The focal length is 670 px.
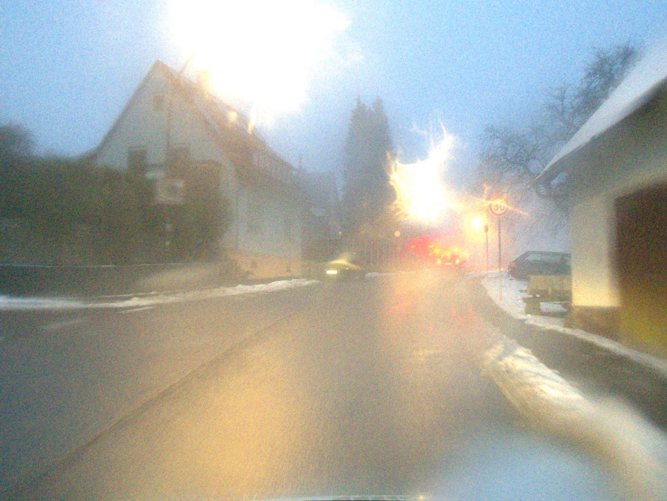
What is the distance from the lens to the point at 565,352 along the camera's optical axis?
9.78 m

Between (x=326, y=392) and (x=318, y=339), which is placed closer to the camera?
(x=326, y=392)

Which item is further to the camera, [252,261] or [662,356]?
[252,261]

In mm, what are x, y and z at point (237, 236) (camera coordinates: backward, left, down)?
(-31838, 4524, -630)

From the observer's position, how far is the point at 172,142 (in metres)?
32.8

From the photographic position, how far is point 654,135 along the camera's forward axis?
9226mm

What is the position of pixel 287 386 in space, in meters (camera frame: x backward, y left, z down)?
(-7.69, 0.52, 1.48)

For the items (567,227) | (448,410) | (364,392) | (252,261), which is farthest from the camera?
(252,261)

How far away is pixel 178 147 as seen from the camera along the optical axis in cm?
3268

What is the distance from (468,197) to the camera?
19.4 m

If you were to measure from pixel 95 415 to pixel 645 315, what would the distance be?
7.67 m

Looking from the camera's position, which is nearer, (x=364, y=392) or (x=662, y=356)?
(x=364, y=392)

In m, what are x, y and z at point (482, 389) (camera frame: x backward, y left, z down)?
(-7.60, -1.69, 1.50)

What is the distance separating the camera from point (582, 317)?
12.7m

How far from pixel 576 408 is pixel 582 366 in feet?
8.19

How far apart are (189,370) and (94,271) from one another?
10.9 m

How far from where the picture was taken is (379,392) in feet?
24.6

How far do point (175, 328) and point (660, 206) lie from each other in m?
8.62

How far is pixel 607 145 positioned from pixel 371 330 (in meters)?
5.24

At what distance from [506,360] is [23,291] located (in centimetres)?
1324

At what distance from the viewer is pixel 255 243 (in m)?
33.9

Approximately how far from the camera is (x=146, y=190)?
21.7 m

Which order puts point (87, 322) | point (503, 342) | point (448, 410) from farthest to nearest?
1. point (87, 322)
2. point (503, 342)
3. point (448, 410)
